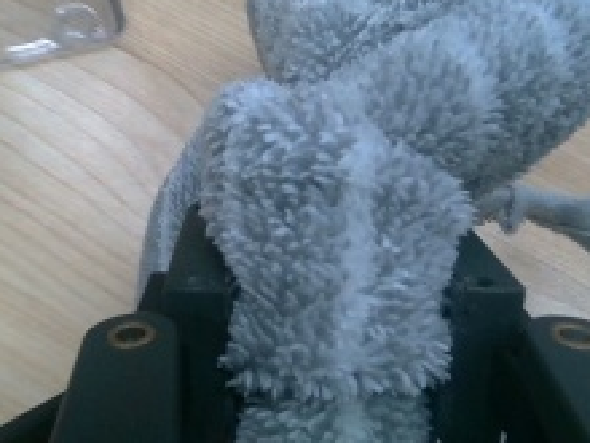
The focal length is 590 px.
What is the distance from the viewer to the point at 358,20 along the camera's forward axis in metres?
0.09

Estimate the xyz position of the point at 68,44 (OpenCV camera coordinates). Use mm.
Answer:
(-80, -62, 199)

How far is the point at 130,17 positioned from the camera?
204 mm

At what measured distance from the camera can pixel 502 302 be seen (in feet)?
0.25

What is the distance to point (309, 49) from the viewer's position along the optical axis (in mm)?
91

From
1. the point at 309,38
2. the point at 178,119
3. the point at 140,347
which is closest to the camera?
the point at 140,347

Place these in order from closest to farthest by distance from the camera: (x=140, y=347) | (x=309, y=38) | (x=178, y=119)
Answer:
(x=140, y=347)
(x=309, y=38)
(x=178, y=119)

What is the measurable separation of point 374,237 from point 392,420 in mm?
23

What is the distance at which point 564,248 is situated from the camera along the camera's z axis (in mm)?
186

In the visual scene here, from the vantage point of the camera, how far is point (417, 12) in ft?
0.30

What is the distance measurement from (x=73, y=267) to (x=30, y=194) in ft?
0.09

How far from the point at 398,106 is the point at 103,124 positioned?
0.14 meters

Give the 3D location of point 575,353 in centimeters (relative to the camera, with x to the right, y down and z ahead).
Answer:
(3.3, 1.5, 7.0)

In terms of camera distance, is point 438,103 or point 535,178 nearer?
point 438,103

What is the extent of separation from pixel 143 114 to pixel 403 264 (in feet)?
0.45

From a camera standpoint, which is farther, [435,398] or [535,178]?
[535,178]

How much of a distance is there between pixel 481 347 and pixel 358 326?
17 mm

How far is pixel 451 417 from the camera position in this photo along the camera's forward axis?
79 mm

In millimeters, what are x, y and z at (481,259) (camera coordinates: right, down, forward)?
(26, 5, 84)

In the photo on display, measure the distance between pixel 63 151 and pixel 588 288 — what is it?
17.1 centimetres

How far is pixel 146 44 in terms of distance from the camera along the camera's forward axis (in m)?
0.20

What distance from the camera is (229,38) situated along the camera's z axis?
8.00 inches
